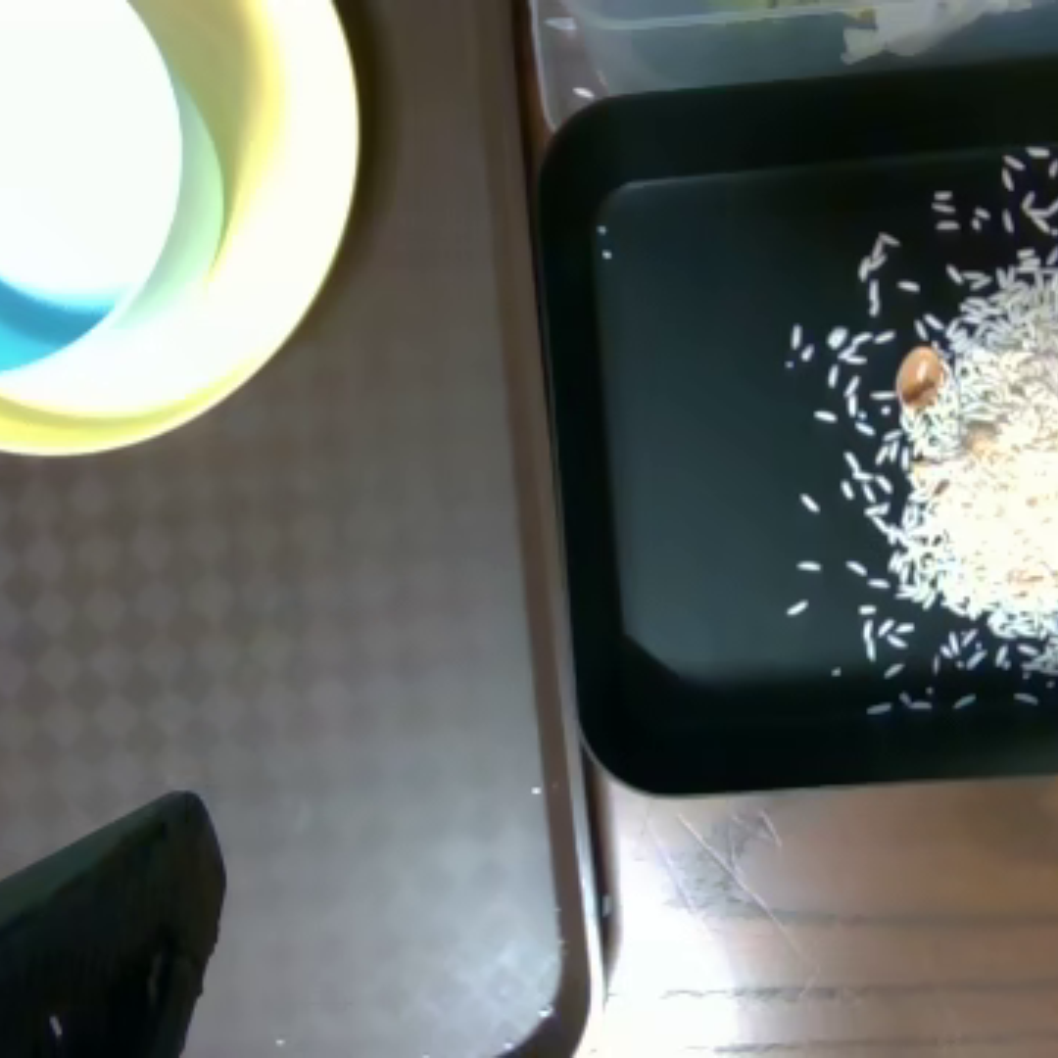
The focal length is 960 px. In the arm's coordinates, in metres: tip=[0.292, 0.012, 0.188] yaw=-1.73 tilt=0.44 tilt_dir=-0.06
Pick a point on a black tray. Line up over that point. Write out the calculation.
Black tray: pixel (727, 189)
Spot straight below the gripper: (703, 646)
Gap right in the picture ≈ 0.006 m
Gap up in the picture ≈ 0.139 m
Picture right, in the arm's axes = (cos(yaw), sin(yaw)) = (cos(-1.73), sin(-1.73)) = (-0.159, -0.987)
Picture up, in the arm's axes = (-sin(yaw), cos(yaw)) = (0.987, -0.159)
Move = gap right * picture right + gap up * picture up = 0.006 * (-0.159, -0.987) + 0.139 * (0.987, -0.159) = (0.136, -0.028) m
New position = tip + move = (0.292, 0.012) + (0.136, -0.028) = (0.428, -0.016) m
Distance to move = sqrt(0.136^2 + (-0.028)^2) = 0.139 m
Already lined up (within 0.02 m)? 0.139 >= 0.02, so no
